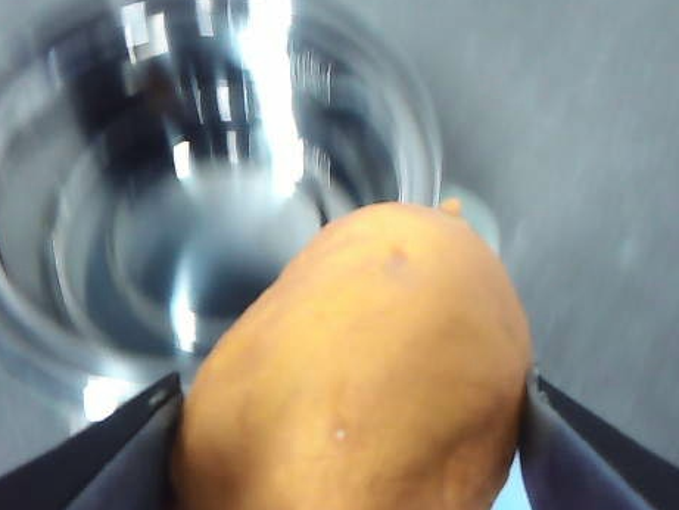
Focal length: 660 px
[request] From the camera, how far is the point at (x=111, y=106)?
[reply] 0.381 m
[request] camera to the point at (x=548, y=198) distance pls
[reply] 0.475 m
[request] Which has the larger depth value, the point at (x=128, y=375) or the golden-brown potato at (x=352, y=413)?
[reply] the point at (x=128, y=375)
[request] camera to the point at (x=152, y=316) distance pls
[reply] 0.398 m
